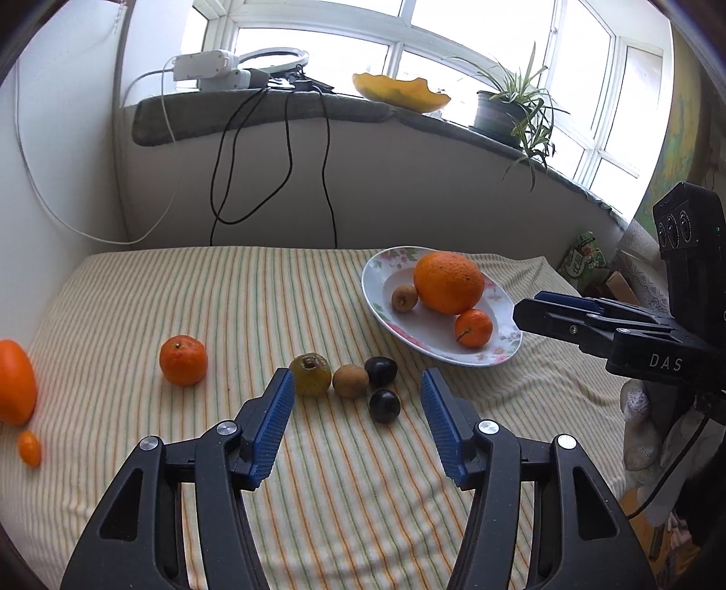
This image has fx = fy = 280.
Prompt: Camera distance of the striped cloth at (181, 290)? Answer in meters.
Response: approx. 0.245 meters

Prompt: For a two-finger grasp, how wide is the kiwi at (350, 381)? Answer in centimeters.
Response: approx. 2.7 centimeters

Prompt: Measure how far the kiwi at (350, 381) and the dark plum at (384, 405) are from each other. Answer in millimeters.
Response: approx. 30 millimeters

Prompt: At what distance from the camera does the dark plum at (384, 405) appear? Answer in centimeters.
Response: approx. 18.6 centimeters

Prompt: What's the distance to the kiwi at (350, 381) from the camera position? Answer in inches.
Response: approx. 7.7 inches

